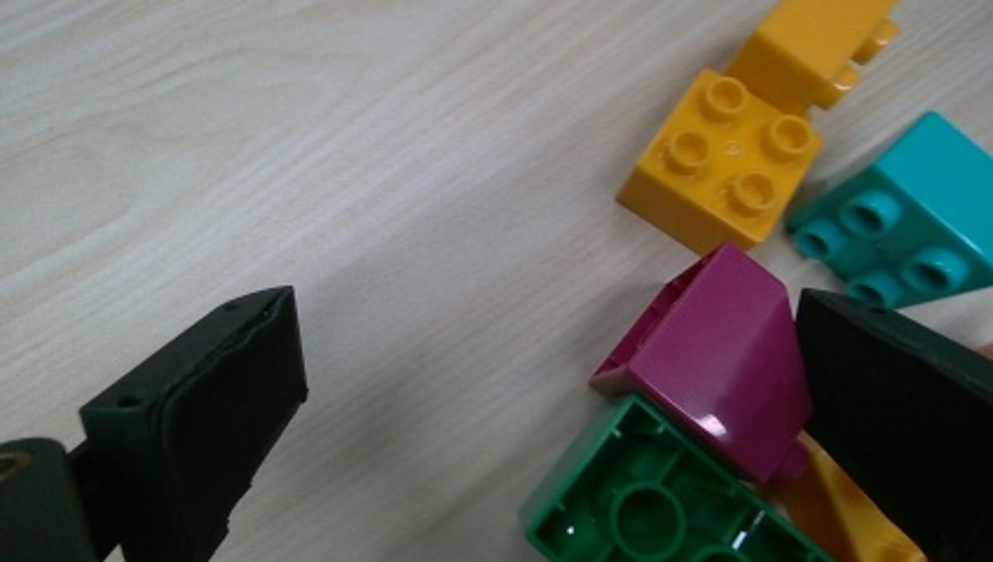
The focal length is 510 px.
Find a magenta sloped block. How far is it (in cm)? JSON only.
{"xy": [720, 357], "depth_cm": 8.0}
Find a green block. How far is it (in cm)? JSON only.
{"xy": [638, 497], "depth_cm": 7.9}
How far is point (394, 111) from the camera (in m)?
0.134
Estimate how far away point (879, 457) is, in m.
0.071
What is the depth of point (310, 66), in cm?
13.7
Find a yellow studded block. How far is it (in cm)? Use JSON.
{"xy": [720, 160], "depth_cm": 11.1}
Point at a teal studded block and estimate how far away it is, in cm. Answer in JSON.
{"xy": [909, 211], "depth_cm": 9.8}
